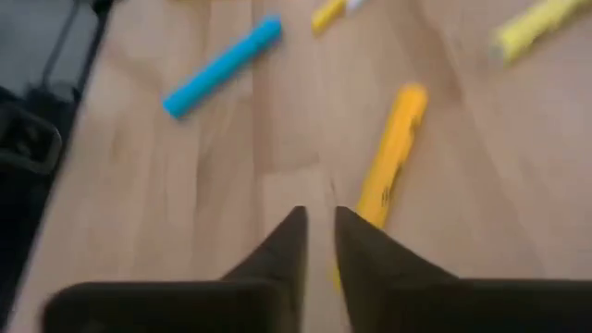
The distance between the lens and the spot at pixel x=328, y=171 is 18.9 cm.
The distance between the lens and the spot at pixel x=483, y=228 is 14.9 cm.
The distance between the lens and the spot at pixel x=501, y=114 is 17.1 cm.
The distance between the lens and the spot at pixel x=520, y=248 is 14.1 cm.
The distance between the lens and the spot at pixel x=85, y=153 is 27.5 cm.
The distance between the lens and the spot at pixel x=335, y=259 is 16.5 cm.
